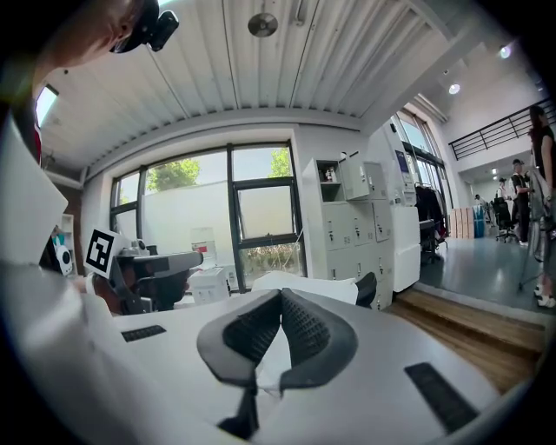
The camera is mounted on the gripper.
- What is the depth value of point [380, 288]?
- 1.29 metres
- What is the depth value of point [300, 103]?
- 1.61 metres
- What is the depth value of point [302, 199]?
- 1.80 metres
- What is the depth value of point [382, 286]?
- 1.29 metres
- What is the depth value of point [219, 106]?
- 1.45 metres
- What is the depth value of point [324, 137]?
- 1.86 metres
